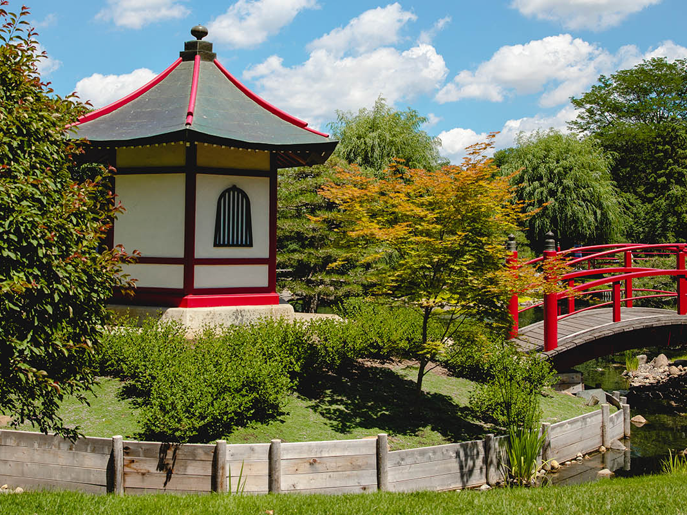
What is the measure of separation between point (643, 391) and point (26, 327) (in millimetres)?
15574

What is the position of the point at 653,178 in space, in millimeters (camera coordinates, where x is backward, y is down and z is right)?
(-39323, -5021, 19756)

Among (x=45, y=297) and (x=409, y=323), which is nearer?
(x=45, y=297)

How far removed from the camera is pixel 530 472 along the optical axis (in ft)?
28.2

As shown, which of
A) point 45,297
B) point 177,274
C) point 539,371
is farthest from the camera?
point 177,274

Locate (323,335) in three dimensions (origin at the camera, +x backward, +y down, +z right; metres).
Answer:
(-10.63, 1.34, -0.35)

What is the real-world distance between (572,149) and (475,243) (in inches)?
968

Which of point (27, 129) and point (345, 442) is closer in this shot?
point (27, 129)

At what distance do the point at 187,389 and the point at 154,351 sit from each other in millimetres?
1850

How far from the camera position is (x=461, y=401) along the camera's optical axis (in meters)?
10.7

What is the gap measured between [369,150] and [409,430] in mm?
16616

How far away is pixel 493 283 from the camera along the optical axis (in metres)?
8.80

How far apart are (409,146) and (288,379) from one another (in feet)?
56.9

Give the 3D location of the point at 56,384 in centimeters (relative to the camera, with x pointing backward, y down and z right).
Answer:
(-545, 113, -255)

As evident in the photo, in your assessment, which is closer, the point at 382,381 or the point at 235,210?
the point at 382,381

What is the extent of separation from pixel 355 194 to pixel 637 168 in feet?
136

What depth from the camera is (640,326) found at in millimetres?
12071

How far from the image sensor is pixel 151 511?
5.71 m

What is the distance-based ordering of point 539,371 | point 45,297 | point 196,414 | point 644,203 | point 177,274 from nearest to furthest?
point 45,297
point 196,414
point 539,371
point 177,274
point 644,203

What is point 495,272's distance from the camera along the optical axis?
28.4 ft

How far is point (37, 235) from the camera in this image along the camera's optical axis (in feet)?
16.9

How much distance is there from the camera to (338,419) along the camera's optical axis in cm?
907

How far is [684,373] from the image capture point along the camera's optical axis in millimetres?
17943
